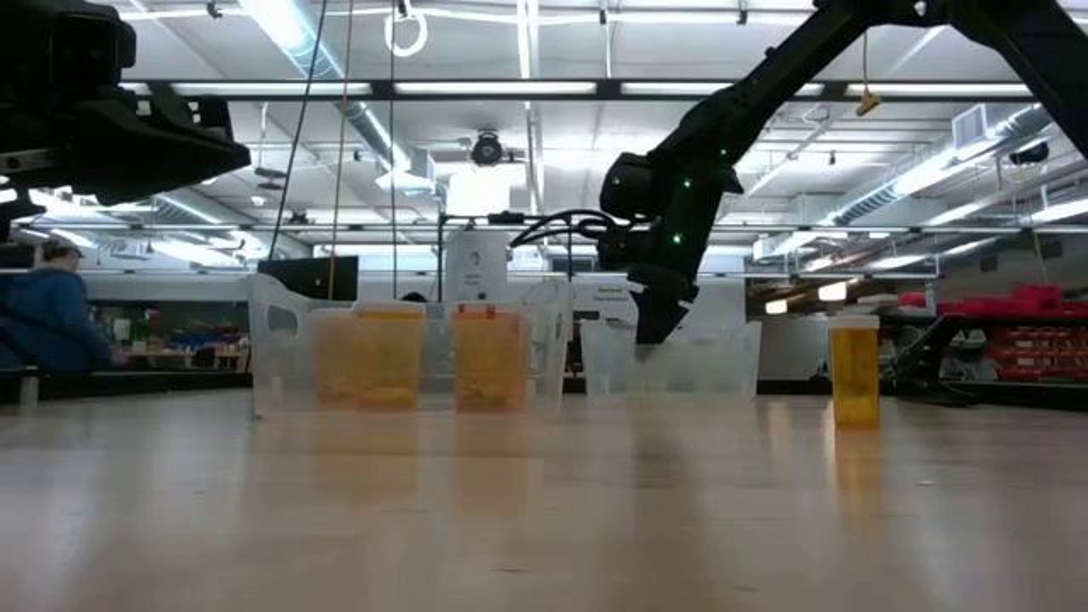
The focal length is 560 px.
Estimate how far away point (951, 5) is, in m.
0.49
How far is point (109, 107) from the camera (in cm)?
32.2
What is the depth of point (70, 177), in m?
0.33
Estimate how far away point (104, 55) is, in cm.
34.6
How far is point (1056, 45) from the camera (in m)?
0.43
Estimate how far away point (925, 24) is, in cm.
52.6
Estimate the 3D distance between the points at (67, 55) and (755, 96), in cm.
55.1
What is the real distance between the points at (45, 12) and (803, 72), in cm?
58.9
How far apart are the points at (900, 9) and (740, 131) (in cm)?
17.7
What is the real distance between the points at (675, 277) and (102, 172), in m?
0.43
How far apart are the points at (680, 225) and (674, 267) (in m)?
0.08
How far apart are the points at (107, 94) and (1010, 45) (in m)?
0.68
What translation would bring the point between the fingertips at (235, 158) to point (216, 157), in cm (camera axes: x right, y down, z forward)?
-0.6, 0.1, -0.9
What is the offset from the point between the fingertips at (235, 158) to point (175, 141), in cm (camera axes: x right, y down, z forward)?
-2.7, -0.6, -1.5
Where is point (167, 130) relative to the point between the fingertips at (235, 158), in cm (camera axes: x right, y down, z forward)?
-5.2, -2.2, 1.4
